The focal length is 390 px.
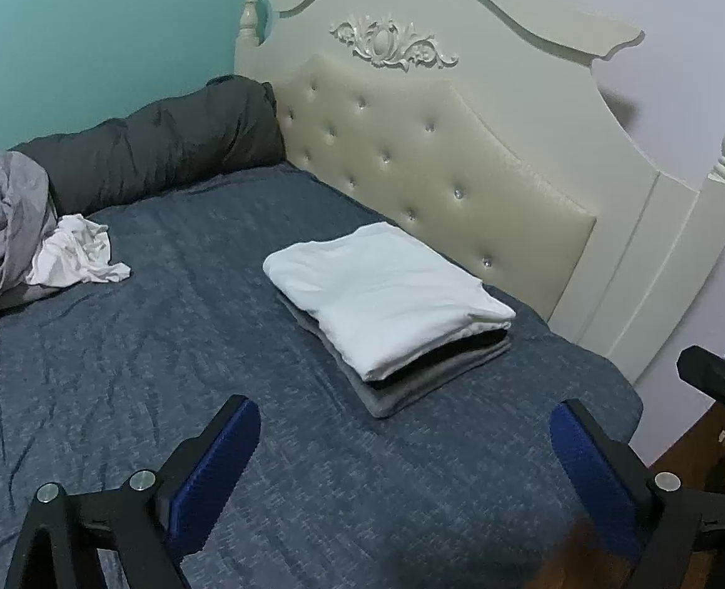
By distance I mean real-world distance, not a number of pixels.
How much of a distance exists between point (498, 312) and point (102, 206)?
899mm

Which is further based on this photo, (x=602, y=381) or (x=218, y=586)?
(x=602, y=381)

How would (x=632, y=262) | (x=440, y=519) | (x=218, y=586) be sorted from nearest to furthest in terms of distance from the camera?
1. (x=218, y=586)
2. (x=440, y=519)
3. (x=632, y=262)

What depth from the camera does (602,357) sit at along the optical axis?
567mm

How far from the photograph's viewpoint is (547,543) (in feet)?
1.14

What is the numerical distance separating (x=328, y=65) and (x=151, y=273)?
55.0 cm

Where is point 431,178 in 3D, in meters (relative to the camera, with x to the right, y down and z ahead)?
(0.121, -0.209, 0.667)

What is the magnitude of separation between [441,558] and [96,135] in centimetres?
106.6

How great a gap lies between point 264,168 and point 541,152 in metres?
0.70

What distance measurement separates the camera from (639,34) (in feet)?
1.08

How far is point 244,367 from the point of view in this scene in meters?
0.53

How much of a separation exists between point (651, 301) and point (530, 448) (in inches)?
11.64

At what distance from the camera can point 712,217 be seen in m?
0.35

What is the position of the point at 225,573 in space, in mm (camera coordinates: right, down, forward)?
(-148, 282, 301)

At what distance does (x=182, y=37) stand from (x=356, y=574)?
127.3 centimetres

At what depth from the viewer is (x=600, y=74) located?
468 millimetres

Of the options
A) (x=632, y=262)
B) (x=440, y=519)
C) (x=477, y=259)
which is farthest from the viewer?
(x=477, y=259)

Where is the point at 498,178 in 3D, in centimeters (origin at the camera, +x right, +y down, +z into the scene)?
(21.7, -18.7, 57.6)

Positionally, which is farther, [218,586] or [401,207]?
[401,207]

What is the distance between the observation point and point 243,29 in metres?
0.85

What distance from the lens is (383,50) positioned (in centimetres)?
61.9

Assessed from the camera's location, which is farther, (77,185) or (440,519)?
(77,185)

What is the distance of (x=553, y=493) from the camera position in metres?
0.39
